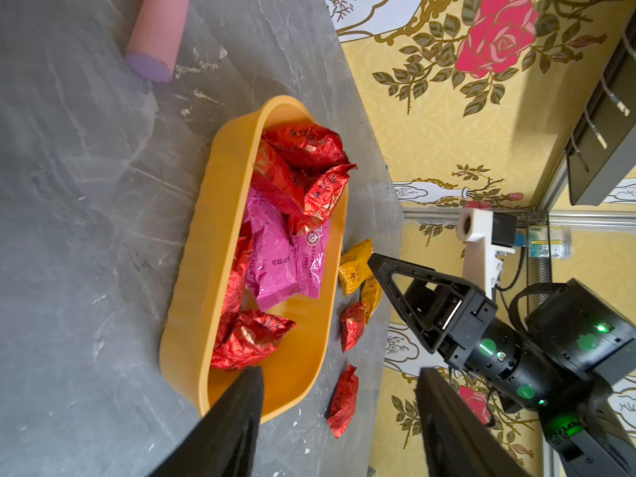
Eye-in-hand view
- Estimate depth: the spot at 280,21.
a) 45.4 cm
b) 69.0 cm
c) 19.6 cm
d) 29.9 cm
- d
- What's the camera depth reading for the spot at 625,21?
a) 15.6 cm
b) 32.8 cm
- b
- Depth reading at the spot at 545,255?
a) 21.2 cm
b) 65.3 cm
c) 44.9 cm
d) 30.8 cm
- b
- Say which is more distant from the camera: the spot at 180,118 or the spot at 604,91.
a) the spot at 180,118
b) the spot at 604,91
- b
- For this image, determine the depth of the spot at 140,400.
a) 20.0 cm
b) 13.4 cm
c) 9.0 cm
d) 6.0 cm
- a
- how far away is the spot at 169,265 from the camera in this shot
a) 97.7 cm
b) 58.6 cm
c) 21.0 cm
d) 35.1 cm
- c
